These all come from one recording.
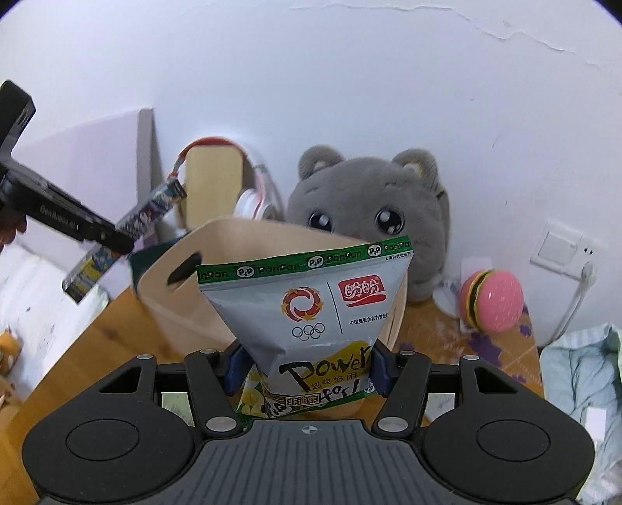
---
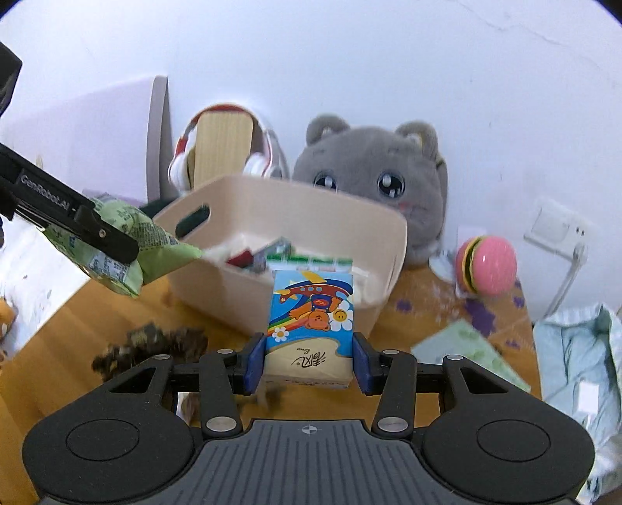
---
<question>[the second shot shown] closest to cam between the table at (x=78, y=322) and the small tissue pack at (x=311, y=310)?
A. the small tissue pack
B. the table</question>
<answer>A</answer>
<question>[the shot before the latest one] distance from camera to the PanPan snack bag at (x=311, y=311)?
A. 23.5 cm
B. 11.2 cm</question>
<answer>B</answer>
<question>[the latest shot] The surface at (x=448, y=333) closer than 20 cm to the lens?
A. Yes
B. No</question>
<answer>B</answer>
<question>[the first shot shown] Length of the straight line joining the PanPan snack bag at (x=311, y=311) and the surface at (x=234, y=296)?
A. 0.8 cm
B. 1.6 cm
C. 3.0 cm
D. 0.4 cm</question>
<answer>C</answer>
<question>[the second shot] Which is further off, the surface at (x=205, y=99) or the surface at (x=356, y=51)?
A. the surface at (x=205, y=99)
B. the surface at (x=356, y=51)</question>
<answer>A</answer>
